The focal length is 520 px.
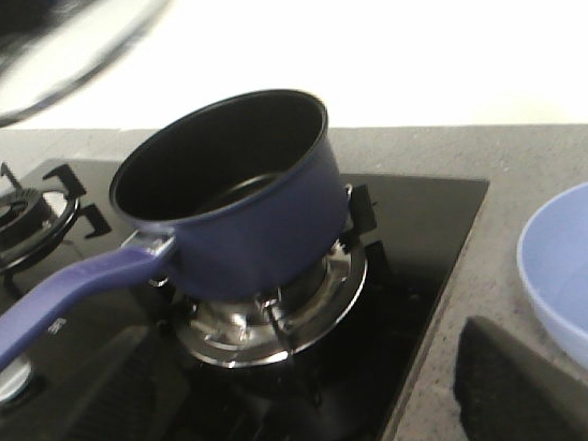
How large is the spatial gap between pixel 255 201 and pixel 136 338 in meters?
0.218

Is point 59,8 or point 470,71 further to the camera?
point 470,71

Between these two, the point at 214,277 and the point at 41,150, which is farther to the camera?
the point at 41,150

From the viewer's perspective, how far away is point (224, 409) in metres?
0.382

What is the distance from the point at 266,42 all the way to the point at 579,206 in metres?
0.417

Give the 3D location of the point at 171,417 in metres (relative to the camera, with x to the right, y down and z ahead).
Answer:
(-0.090, 0.145, 0.392)

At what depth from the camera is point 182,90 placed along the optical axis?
2.529ft

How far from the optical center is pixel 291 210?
33.9 cm

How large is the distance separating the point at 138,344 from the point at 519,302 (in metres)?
0.340

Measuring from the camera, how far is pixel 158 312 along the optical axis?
0.467 metres

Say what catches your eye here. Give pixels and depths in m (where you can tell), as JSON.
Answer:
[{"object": "long blue handle", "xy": [53, 313], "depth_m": 0.268}, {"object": "pot", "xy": [235, 200]}]

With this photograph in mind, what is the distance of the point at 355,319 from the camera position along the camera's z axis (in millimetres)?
406

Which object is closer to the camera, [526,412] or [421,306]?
[526,412]

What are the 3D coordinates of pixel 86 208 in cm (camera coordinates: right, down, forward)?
(-27.5, -1.6, 70.9)

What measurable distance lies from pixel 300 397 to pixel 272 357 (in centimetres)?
3.9

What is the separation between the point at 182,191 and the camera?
441 mm

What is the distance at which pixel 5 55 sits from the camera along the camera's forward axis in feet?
1.071

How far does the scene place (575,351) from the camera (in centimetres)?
28.8
